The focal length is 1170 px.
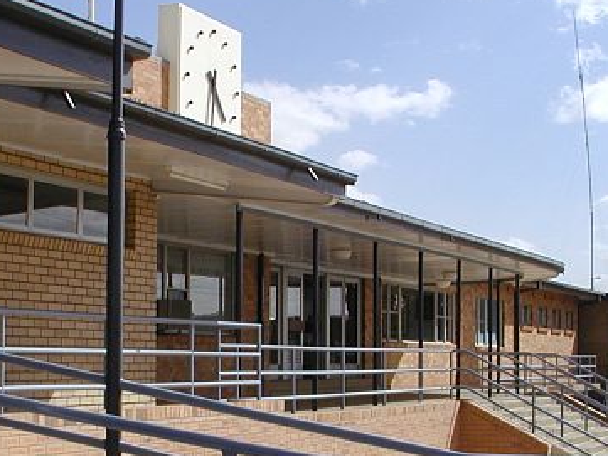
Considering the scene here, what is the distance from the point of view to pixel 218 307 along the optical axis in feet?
70.3

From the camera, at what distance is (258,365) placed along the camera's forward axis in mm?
14692

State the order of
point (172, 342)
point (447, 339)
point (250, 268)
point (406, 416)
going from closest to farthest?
point (406, 416)
point (172, 342)
point (250, 268)
point (447, 339)

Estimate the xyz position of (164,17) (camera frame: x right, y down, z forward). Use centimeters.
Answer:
(-235, -352, 1982)

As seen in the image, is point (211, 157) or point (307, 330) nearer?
point (211, 157)

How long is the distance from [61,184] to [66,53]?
5.06 metres

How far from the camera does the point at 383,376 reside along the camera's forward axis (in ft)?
79.4

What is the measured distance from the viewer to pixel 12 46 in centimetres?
792

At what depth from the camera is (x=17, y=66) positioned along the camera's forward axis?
8.59m

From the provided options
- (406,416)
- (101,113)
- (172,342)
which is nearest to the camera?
(101,113)

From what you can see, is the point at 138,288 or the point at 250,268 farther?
the point at 250,268

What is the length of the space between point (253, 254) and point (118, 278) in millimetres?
16119

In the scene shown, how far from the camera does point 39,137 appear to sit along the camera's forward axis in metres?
11.8

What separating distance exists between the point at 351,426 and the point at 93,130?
17.5 ft

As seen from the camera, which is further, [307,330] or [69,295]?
[307,330]

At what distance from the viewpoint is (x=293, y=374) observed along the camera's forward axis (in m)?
13.9

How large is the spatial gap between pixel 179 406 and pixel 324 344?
1276 cm

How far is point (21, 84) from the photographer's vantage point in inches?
369

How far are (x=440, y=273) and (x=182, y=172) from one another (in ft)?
54.4

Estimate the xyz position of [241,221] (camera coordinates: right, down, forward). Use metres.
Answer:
(-0.86, -0.09, 16.12)

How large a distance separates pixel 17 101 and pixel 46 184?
3176 millimetres

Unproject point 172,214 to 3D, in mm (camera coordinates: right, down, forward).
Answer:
(-1937, -196, 17201)

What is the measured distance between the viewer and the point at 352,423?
14.9m
